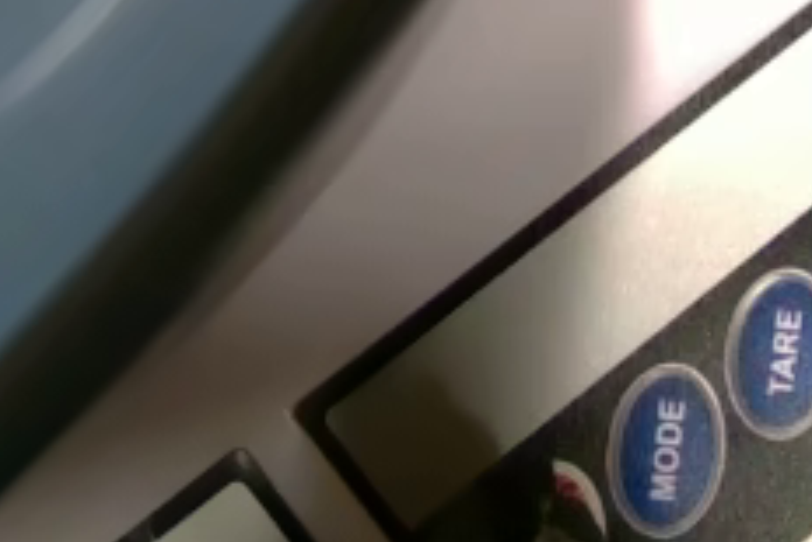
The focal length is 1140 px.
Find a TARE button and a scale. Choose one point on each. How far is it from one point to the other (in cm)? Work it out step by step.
TARE button: pixel (782, 358), depth ≈ 10.7 cm
Scale: pixel (680, 243), depth ≈ 10.8 cm
Gap across the image ≈ 1.4 cm
Depth gap = 10.8 - 10.7 = 0.1 cm
Distance = √(gap across the image² + depth gap²) = √(1.4² + 0.1²) = 1.4 cm
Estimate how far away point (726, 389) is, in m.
0.107
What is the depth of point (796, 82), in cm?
11.0
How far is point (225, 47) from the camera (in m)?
0.103
